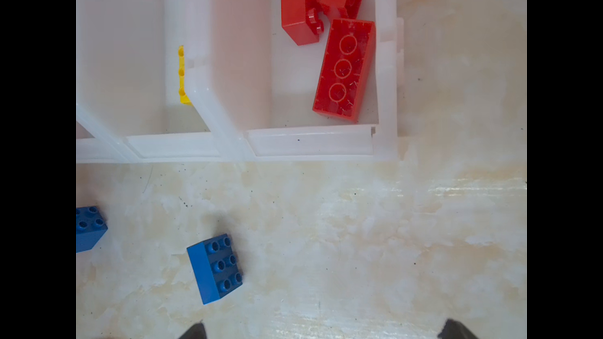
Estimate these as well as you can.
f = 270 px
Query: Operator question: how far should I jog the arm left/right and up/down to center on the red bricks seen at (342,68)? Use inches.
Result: right by 0.6 / up by 2.7
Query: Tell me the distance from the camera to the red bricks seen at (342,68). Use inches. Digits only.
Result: 7.9
